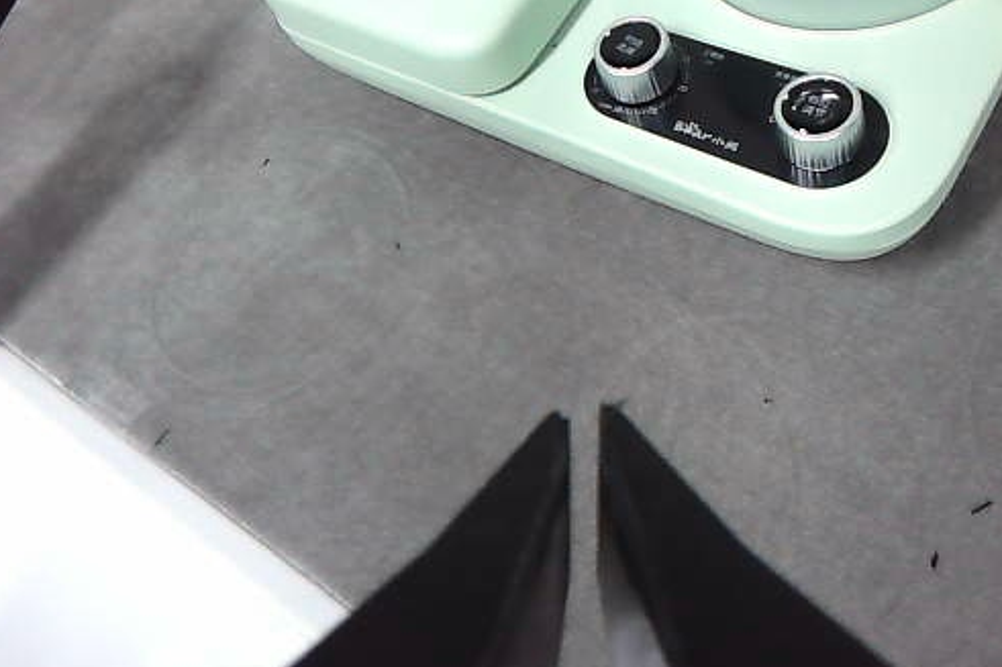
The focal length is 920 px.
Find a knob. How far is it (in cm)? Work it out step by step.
Location: (819, 107)
Edges: (819, 76), (819, 170)
Span in pixels = 170 − 76 = 94 px
Physical span ≈ 3.7 cm
Distance = focal length × physical span / span in pixels = 920 × 3.7 / 94 = 36.2 cm
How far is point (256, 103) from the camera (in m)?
0.545
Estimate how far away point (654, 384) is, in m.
0.391
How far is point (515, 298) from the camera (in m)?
0.431
